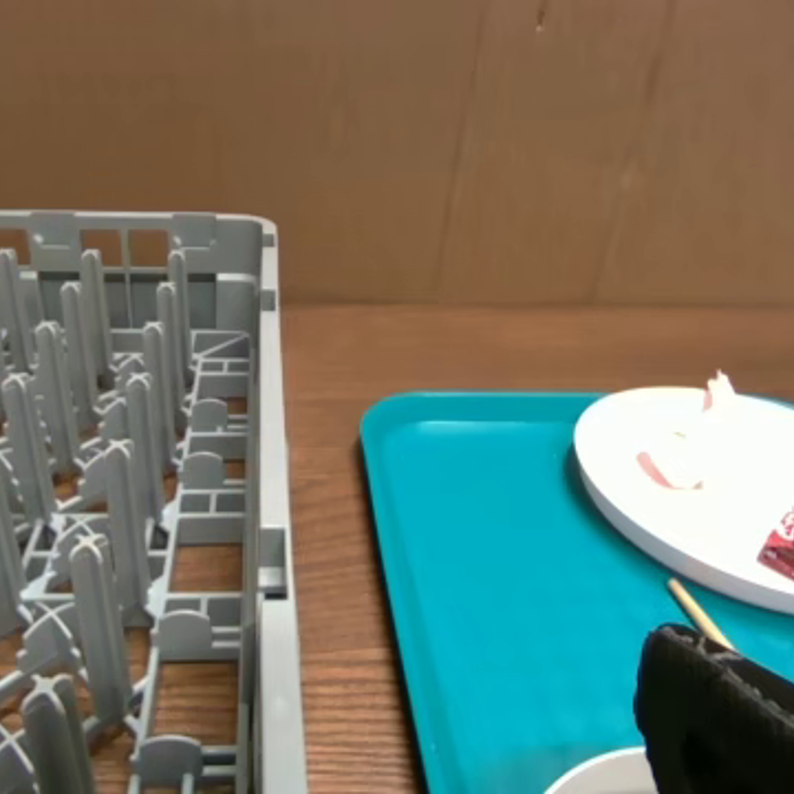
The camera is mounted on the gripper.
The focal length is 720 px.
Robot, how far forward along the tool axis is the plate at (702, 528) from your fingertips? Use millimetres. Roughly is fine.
229
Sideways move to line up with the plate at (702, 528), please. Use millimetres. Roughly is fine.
right 207
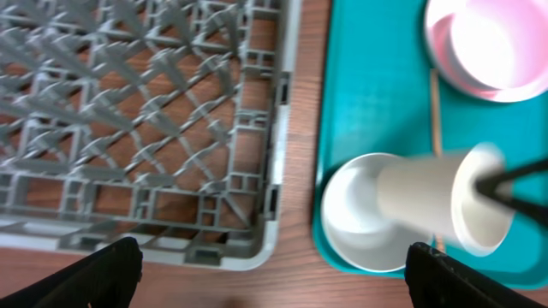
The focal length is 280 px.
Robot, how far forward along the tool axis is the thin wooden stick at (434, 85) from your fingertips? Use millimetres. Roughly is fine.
277
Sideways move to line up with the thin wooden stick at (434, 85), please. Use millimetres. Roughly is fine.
right 199
